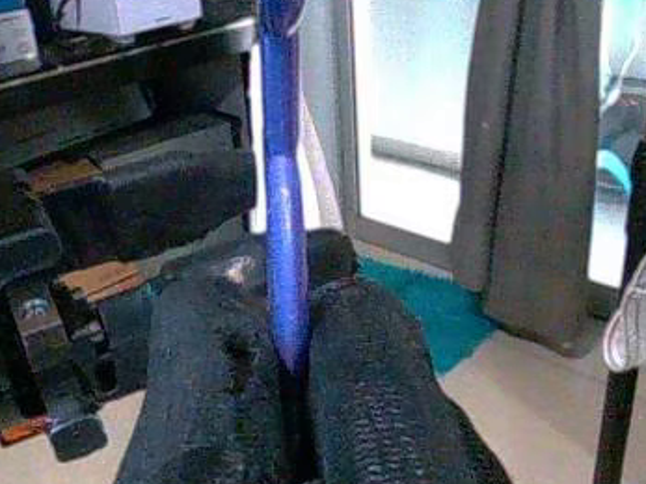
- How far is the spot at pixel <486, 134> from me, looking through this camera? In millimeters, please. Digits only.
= 1313
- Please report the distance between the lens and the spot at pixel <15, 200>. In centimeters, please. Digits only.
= 16.5
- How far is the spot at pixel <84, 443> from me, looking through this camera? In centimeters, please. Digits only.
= 17.6
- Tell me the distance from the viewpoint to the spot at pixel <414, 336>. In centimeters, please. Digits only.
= 8.0
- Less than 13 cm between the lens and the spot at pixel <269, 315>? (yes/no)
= Yes
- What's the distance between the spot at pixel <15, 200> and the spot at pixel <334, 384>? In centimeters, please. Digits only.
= 12.0
